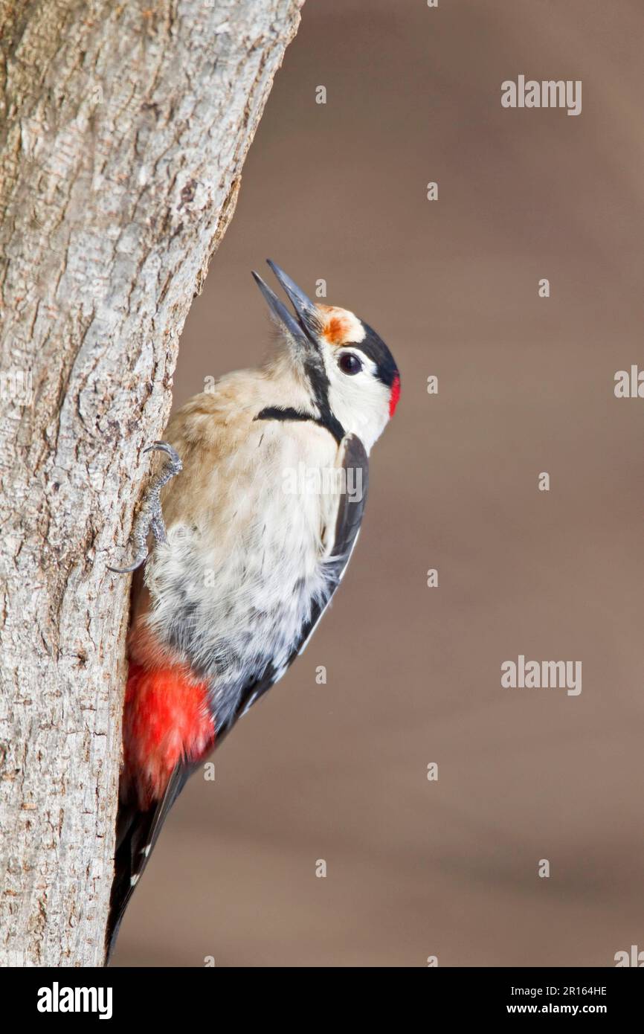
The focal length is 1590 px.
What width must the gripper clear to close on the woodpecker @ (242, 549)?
From the image, the width of the woodpecker @ (242, 549) is estimated at 0.062 m.
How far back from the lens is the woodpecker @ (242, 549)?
Seen from the camera, the woodpecker @ (242, 549) lies at a depth of 0.461 m.
